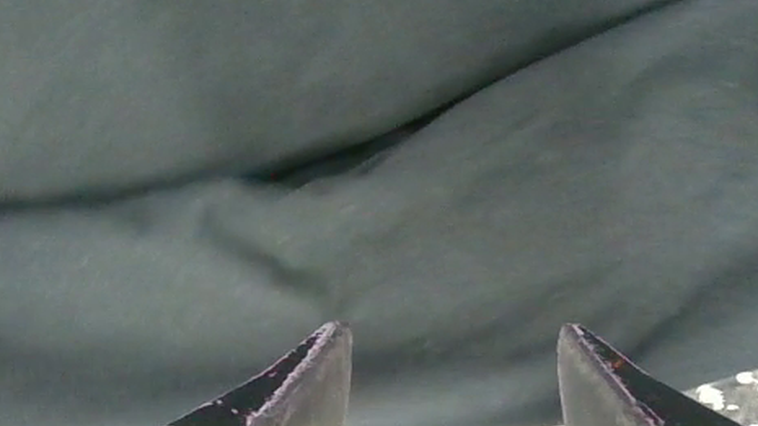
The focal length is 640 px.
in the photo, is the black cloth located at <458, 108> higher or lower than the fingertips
Higher.
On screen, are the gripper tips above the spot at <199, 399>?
Yes.
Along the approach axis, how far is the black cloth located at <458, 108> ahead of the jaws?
0.078 metres forward.
